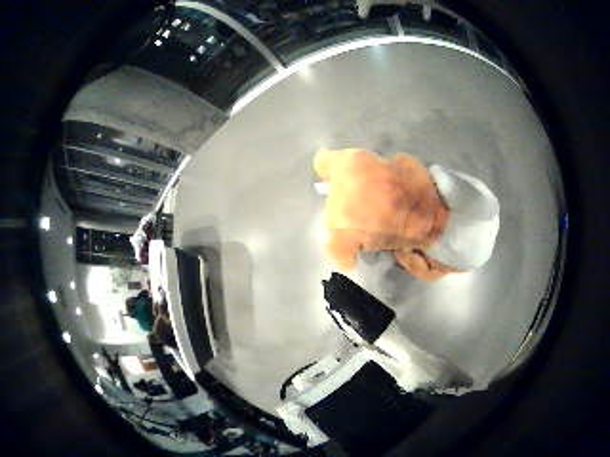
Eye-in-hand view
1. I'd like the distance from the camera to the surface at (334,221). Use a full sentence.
The distance from the camera to the surface at (334,221) is 111 millimeters.
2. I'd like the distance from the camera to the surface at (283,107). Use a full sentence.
The picture puts the surface at (283,107) at a depth of 270 millimeters.
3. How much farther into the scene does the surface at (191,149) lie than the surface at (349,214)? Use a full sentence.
The surface at (191,149) is more remote from the camera than the surface at (349,214) by 971 millimeters.
